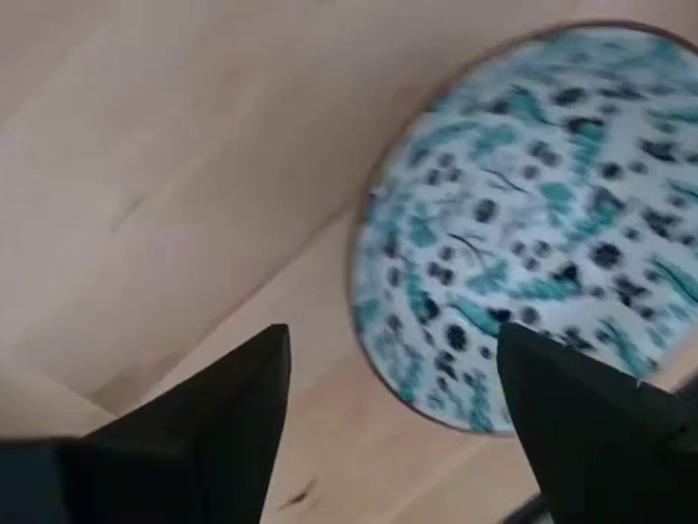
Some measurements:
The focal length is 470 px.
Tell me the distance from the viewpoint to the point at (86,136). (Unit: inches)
5.7 inches
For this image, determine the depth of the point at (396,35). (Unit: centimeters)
14.9 centimeters
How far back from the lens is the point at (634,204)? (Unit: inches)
6.1 inches
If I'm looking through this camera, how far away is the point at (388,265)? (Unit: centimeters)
15.3 centimeters
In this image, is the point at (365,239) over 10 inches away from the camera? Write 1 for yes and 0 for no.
0
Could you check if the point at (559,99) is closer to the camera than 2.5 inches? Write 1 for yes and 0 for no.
0
